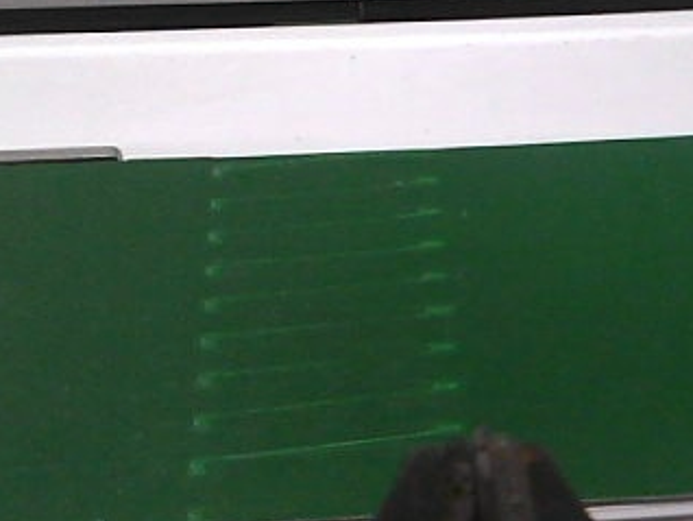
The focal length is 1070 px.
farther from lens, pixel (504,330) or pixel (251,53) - Pixel (251,53).
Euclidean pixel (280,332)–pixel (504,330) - 7.1 cm.
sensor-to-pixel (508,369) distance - 32.8 cm.
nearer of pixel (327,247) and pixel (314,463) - Pixel (314,463).
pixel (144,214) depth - 38.0 cm.
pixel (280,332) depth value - 34.3 cm.
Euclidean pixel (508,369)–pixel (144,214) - 13.9 cm.
